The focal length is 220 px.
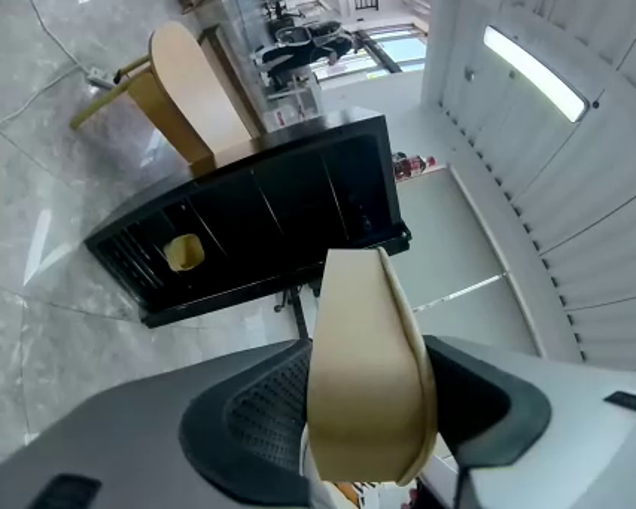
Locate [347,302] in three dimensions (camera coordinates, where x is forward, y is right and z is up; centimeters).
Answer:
(11.5, 1.5, -2.5)

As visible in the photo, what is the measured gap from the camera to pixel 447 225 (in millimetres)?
2141

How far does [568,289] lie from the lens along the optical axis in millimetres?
1278

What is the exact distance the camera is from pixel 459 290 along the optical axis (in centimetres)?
193.3

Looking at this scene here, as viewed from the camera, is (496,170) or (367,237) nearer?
(367,237)

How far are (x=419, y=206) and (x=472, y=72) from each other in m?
1.490

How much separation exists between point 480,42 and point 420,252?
7.453 feet

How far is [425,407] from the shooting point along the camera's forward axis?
0.237 feet

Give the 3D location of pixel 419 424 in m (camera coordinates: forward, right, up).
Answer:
(0.070, 0.034, -0.066)

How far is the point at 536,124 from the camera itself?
108.1cm

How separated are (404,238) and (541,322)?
2188 millimetres

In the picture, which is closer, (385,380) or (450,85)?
(385,380)

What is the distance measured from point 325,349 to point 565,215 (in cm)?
224.0

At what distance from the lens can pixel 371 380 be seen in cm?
8.1

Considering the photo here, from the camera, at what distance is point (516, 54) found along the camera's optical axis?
2.554 feet

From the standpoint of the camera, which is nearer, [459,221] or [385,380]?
[385,380]

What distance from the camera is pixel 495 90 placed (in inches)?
53.55
